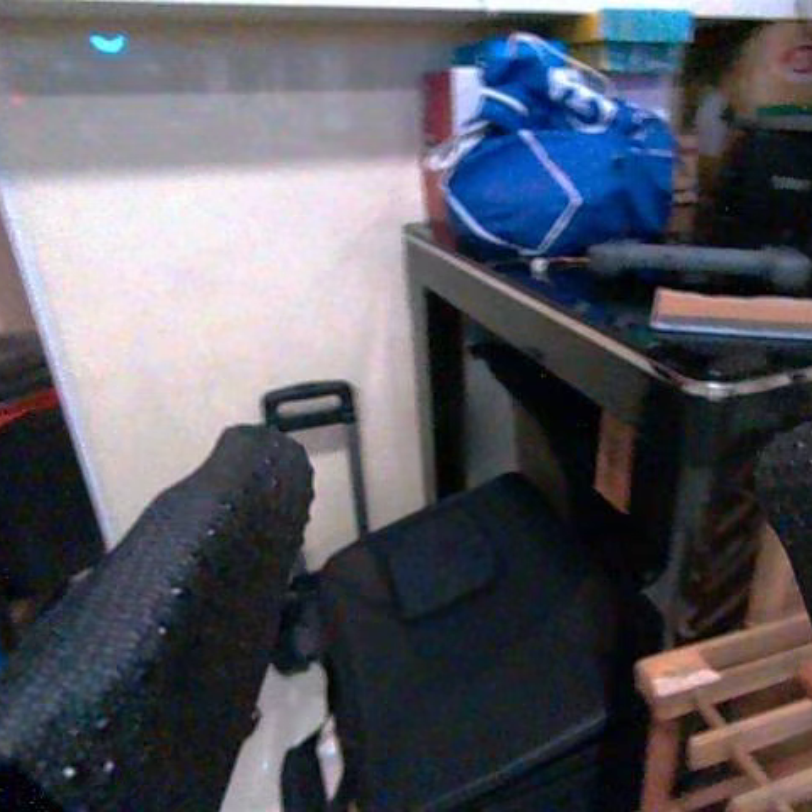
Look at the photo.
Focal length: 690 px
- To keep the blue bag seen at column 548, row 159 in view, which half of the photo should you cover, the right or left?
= left
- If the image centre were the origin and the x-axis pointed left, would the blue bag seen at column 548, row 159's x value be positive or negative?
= negative
